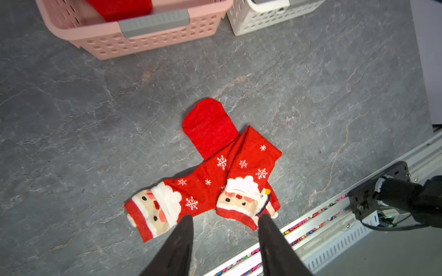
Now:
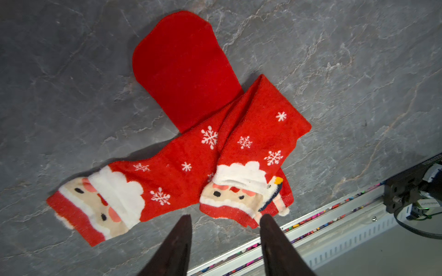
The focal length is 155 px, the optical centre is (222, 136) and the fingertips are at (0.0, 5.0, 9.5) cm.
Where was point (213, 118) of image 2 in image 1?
[224, 150]
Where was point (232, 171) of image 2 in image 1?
[237, 183]
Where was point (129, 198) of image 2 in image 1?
[172, 204]
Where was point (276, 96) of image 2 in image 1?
[258, 136]
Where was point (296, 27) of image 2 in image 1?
[265, 100]
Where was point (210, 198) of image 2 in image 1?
[223, 203]
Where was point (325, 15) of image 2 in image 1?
[280, 94]
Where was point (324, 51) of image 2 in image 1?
[283, 111]
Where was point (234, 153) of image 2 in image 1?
[237, 171]
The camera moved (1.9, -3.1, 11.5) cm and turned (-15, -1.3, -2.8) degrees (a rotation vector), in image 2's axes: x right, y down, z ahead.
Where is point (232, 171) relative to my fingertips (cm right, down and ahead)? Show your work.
Match in image 1: (237, 183)
Lens distortion: small, but non-square pixels can throw off triangulation
Depth ~ 17.4 cm
Right of the camera ~ 1.1 cm
Down from the camera ~ 3.7 cm
Offset = (right, down, depth) - fingertips = (1.1, 3.7, 17.4) - (0.0, 5.0, 9.5) = (1.1, -1.3, 7.9) cm
Between the fingers? no
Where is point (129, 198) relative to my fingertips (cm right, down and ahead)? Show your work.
Match in image 1: (172, 204)
Lens distortion: small
Without the rotation = (172, 204) rotated by (15, 1.3, 2.8) degrees = (177, 157)
Disparity in x = 177 - 129 = 48 px
Pixels from centre = 177 - 222 = -45 px
Depth = (focal length * move right - pixels from centre * move ahead) / disparity = (155 * 1.9 - (-45) * 11.5) / 48 = (294.5 - (-517.5)) / 48 = 812 / 48 = 16.9 cm
Right of the camera ~ -10.2 cm
Down from the camera ~ 6.4 cm
Offset = (right, down, depth) - fingertips = (-10.2, 6.4, 16.9) - (0.0, 5.0, 9.5) = (-10.2, 1.4, 7.4) cm
Between the fingers? no
